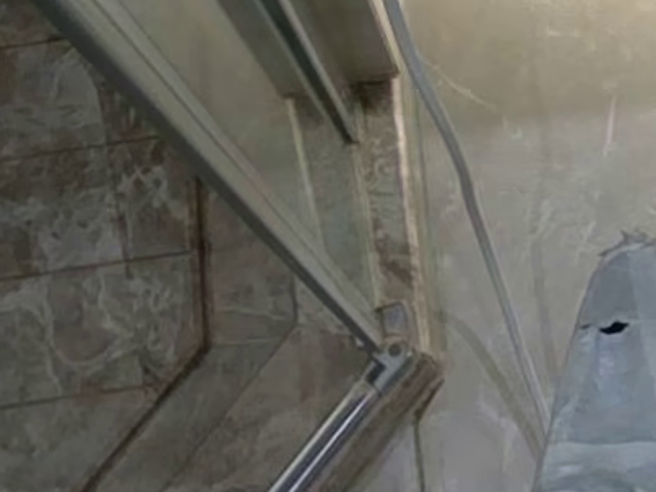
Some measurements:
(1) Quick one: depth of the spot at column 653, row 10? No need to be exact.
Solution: approx. 0.57 meters
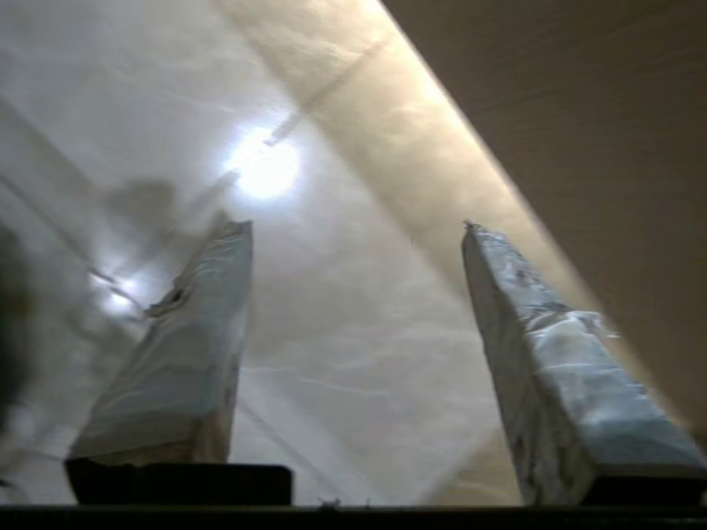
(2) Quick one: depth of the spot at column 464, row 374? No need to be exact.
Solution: approx. 0.60 meters
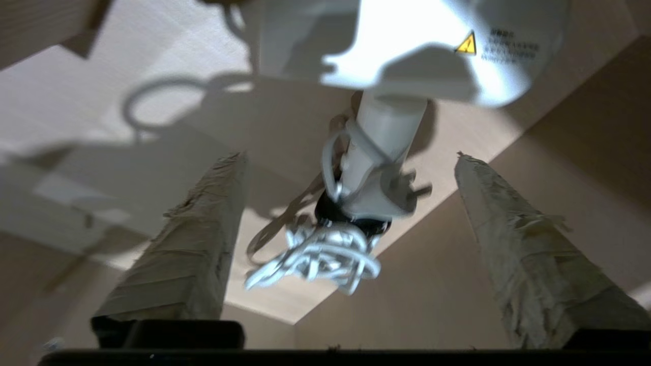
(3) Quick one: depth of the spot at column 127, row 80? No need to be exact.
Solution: approx. 0.18 meters
